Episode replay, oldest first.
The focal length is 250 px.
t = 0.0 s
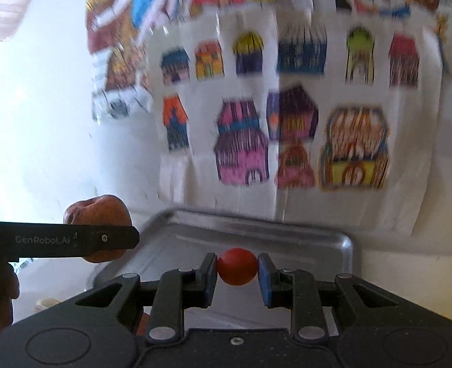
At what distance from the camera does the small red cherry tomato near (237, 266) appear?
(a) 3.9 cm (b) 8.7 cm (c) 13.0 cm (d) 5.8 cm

c

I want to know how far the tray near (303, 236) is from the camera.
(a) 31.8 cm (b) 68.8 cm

a

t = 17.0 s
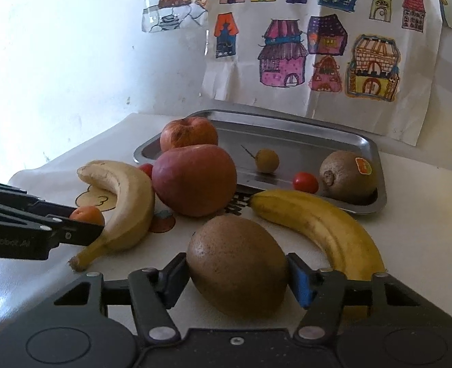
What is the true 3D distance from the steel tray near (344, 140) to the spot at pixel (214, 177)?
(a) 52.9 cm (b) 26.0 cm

b

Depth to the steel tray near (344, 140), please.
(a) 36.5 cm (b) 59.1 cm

a

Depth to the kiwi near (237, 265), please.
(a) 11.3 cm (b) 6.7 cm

a

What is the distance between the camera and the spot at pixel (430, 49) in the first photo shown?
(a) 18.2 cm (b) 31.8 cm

a

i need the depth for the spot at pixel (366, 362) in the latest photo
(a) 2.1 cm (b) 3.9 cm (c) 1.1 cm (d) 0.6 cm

b

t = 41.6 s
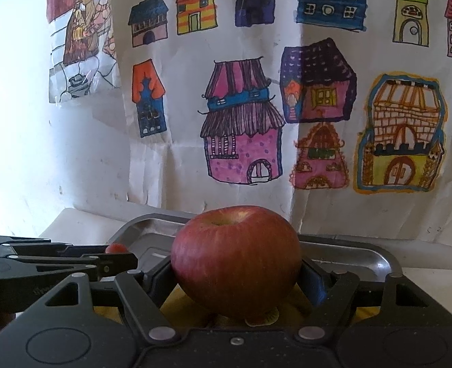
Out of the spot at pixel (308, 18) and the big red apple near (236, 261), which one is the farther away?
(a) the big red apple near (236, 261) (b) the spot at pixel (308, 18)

b

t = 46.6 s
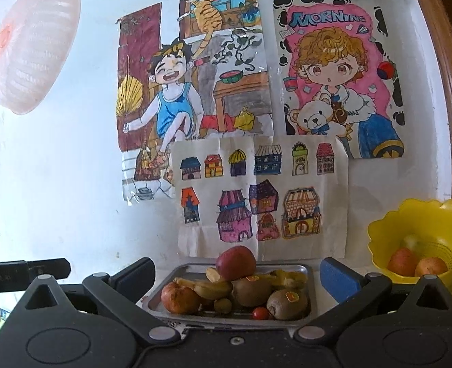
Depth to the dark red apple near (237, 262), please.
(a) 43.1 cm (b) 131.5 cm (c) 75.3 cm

a

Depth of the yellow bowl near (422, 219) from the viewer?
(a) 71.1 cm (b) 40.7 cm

b

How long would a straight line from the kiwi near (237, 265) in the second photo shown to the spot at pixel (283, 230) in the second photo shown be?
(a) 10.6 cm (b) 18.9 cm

a

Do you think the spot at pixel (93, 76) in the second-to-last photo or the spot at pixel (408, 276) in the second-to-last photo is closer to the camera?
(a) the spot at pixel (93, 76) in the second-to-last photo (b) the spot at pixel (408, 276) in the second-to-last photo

b

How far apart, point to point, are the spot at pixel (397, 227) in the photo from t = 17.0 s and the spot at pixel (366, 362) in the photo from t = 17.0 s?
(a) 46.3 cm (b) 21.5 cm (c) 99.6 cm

b

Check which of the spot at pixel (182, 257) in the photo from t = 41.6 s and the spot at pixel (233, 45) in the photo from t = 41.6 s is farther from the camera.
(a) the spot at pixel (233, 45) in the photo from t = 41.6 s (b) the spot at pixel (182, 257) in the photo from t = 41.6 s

a

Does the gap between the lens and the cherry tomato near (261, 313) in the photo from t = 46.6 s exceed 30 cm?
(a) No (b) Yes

b

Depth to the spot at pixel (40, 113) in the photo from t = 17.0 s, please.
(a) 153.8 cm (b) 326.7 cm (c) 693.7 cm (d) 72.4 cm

d

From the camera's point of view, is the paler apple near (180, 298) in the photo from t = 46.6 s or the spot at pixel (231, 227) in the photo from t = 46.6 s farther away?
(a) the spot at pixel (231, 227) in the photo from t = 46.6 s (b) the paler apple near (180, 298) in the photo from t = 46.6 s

a

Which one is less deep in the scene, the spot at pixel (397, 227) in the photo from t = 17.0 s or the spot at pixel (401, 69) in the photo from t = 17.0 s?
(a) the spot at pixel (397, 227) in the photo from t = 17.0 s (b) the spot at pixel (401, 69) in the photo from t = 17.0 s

a

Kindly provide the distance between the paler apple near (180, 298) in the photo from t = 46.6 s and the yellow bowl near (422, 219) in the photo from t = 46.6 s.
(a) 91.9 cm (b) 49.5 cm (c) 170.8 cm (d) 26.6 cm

b

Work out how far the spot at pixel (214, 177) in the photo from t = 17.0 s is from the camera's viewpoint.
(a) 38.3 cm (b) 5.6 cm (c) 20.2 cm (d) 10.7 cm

c

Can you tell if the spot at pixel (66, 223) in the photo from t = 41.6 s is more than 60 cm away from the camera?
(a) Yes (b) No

b

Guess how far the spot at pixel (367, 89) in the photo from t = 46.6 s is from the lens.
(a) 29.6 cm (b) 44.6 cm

b

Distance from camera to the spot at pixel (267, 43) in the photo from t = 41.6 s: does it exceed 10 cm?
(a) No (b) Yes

b

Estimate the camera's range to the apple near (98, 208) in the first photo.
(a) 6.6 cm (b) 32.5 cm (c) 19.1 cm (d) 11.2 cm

c

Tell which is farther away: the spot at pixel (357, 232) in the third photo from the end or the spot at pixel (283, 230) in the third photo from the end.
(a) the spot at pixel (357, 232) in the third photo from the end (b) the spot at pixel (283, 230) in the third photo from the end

b

